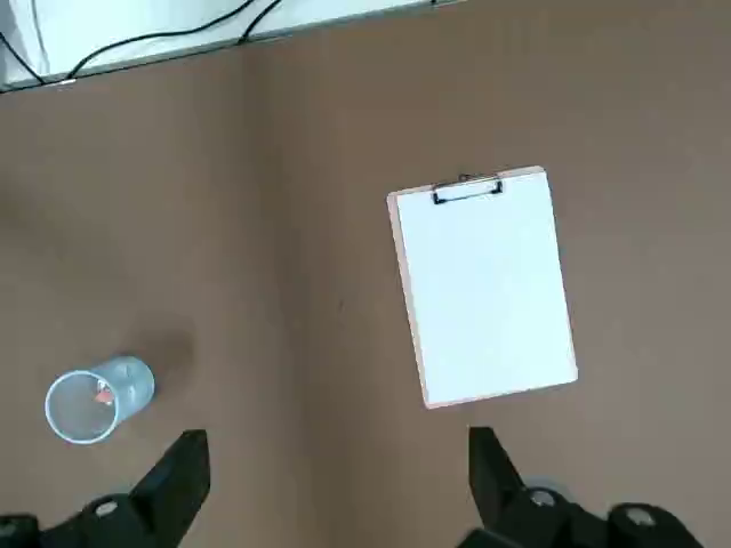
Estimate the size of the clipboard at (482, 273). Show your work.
True size: about 31.5 cm
Endpoints: (464, 174), (504, 393)
Size in pixels = sqrt((504 - 464)^2 + (393 - 174)^2) = 223 px
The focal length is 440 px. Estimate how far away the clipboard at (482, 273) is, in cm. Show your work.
Distance = focal length * true size / size in pixels = 440 * 31.5 / 223 = 62.2 cm
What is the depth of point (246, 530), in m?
0.633
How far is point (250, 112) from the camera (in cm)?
61.4
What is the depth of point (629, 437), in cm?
63.1
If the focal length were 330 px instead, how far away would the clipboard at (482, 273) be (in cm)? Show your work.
Distance = focal length * true size / size in pixels = 330 * 31.5 / 223 = 46.6 cm
